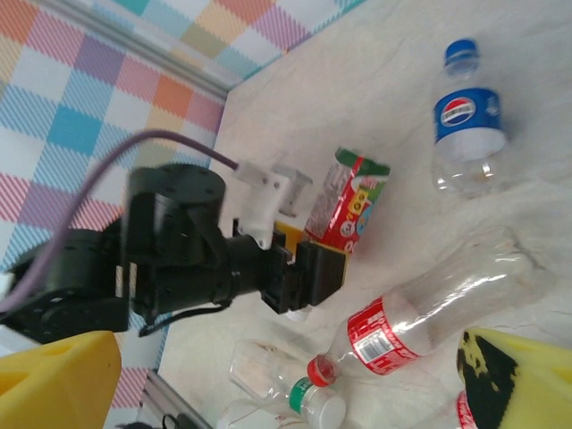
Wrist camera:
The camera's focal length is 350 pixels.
**Question:** How far would I have to move to get from point (296, 238) to the red bottle near (382, 338) in a straight line? A rough figure will do. Tell me briefly.
**Answer:** Just about 0.14 m.

**Question:** Need to know how much deeper point (304, 59) is than the red bottle near (382, 338). A rough figure will do. Tell me briefly.
**Answer:** Around 0.36 m, I think.

**Question:** From this vantage point, how far off is point (562, 113)? A rough figure will do. Tell me briefly.
**Answer:** Estimated at 0.29 m.

